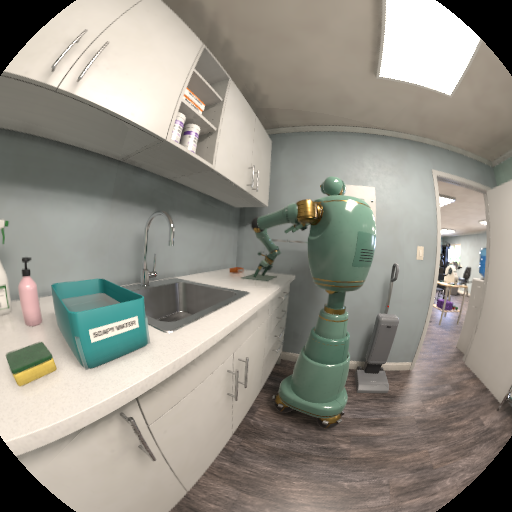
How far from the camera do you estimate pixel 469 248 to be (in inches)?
153.43

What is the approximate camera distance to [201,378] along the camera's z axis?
447 mm

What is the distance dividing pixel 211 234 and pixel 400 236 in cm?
164.6

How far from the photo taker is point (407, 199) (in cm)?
128.8

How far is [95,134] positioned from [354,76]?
156.8cm

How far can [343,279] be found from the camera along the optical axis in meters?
0.82

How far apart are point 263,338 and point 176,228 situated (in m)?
0.83

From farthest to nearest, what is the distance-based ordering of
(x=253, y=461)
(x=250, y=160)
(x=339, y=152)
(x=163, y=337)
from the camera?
(x=339, y=152) → (x=250, y=160) → (x=253, y=461) → (x=163, y=337)

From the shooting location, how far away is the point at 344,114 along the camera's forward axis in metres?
1.25

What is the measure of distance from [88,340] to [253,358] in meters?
0.81

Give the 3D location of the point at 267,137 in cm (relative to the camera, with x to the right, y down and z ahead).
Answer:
(10.7, -109.8, 151.0)

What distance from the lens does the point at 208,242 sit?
4.678ft

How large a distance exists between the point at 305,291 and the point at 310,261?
0.80 m

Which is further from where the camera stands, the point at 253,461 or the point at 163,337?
the point at 253,461

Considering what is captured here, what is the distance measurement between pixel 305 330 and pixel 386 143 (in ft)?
6.66

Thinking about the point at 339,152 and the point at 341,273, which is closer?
the point at 341,273

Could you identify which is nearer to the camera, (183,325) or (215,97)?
(183,325)

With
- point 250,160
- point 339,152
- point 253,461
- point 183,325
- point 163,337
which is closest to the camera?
point 163,337

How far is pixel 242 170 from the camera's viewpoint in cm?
112.7

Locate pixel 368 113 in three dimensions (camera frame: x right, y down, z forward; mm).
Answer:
(1005, -1273, 1130)

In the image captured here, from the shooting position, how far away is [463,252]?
429.9 centimetres

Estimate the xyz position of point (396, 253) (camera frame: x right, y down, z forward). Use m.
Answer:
(1.249, -0.022, 1.355)

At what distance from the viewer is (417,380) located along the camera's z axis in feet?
3.42
